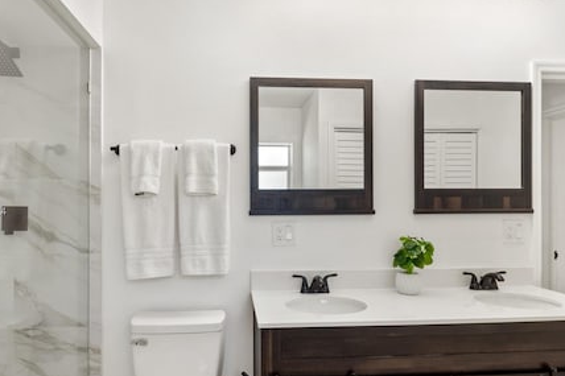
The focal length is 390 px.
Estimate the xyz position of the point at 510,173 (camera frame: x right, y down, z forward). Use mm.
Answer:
(1171, -67, 2110)

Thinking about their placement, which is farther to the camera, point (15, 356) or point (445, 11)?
point (445, 11)

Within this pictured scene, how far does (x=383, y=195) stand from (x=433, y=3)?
1022 millimetres

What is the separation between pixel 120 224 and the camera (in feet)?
6.16

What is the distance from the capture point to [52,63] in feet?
5.19

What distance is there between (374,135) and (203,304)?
1212 millimetres

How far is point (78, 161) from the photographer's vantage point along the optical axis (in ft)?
5.85

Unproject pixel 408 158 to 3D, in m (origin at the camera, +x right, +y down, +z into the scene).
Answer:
(0.64, -0.14, 2.07)

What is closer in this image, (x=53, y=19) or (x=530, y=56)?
(x=53, y=19)

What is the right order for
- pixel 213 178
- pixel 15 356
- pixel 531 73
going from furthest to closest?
pixel 531 73, pixel 213 178, pixel 15 356

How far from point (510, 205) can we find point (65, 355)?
2274 mm

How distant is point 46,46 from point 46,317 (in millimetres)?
1095

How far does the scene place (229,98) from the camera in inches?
77.4

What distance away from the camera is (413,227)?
2054mm

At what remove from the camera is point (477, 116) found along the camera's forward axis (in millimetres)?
2113

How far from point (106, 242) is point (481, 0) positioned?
2273 millimetres

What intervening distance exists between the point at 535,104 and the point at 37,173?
7.88 ft

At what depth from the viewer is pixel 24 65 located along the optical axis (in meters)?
1.42

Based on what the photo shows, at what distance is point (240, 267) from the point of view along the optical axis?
193 cm

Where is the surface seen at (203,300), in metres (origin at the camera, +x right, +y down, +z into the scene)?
(-0.39, 0.56, 1.89)

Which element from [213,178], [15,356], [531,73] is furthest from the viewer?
[531,73]

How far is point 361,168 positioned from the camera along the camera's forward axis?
201cm

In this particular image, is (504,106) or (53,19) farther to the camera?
(504,106)
